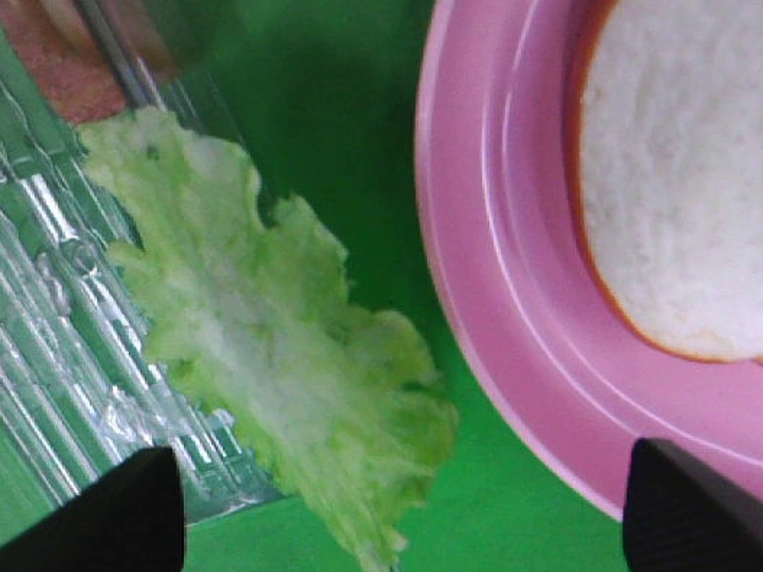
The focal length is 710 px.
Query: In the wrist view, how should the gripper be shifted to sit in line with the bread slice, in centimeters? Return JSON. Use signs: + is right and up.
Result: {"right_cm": 7, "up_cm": 5}
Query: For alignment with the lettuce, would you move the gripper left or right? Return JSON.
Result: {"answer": "left"}
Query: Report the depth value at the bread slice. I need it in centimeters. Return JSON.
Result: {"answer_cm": 15}
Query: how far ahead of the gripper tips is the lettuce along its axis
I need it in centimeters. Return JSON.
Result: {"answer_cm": 3}
